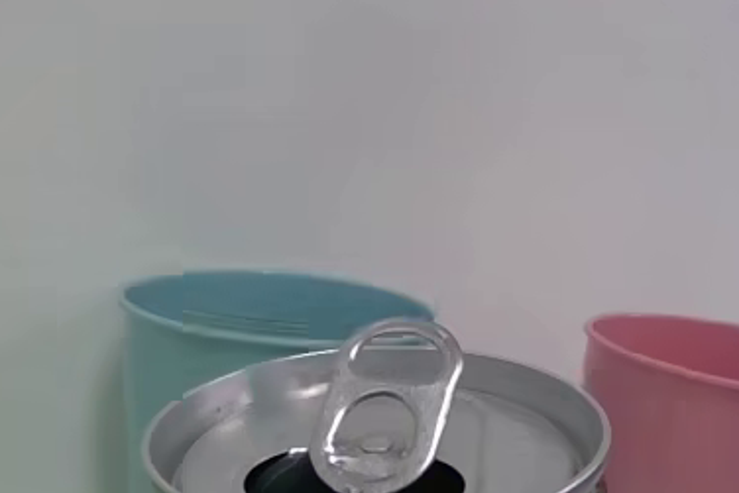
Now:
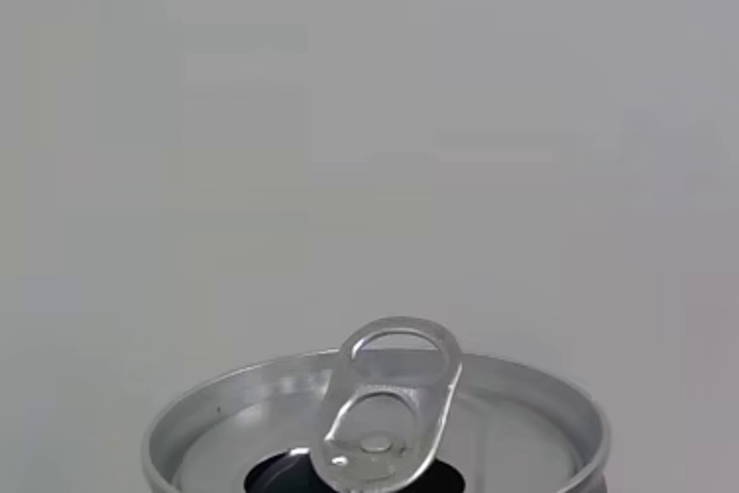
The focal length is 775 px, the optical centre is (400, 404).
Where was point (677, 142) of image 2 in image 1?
out of view
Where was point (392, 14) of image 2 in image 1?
out of view
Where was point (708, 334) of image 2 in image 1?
[458, 90]
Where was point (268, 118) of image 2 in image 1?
out of view
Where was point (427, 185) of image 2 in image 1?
out of view
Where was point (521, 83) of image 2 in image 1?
out of view
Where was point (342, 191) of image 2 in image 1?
out of view
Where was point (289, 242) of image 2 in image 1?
out of view
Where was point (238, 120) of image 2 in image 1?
out of view
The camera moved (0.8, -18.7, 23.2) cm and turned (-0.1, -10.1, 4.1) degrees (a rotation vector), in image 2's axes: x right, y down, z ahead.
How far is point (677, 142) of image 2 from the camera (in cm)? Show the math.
Same point in image 1: out of view, so can't triangulate
Depth by eye ~ 22.6 cm
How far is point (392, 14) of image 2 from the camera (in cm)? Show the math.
Same point in image 1: out of view, so can't triangulate
Depth by eye ~ 18.7 cm
